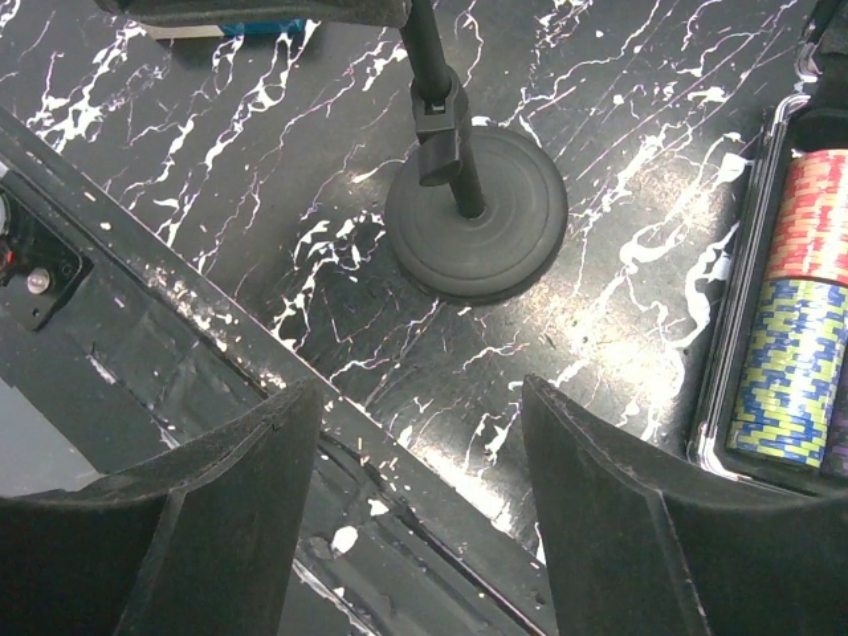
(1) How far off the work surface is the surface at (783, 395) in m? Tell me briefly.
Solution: It's 0.047 metres up.
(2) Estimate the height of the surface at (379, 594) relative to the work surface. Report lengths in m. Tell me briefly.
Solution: Its height is 0.000 metres.
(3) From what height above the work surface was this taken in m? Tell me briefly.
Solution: The camera is at 0.322 metres.
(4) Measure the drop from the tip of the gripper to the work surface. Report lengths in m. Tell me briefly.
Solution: The tips are 0.175 metres up.
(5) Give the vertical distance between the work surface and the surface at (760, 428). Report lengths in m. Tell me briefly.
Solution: It's 0.044 metres up.
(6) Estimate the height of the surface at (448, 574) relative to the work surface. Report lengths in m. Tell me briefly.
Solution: Its height is 0.000 metres.
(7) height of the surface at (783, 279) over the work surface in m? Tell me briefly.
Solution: It's 0.039 metres up.
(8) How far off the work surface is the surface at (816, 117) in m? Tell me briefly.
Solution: It's 0.038 metres up.
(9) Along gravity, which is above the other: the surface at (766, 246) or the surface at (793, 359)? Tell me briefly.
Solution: The surface at (793, 359) is higher.
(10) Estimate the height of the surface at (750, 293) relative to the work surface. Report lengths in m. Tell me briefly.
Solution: It's 0.028 metres up.
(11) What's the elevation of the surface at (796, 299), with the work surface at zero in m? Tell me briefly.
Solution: It's 0.045 metres up.
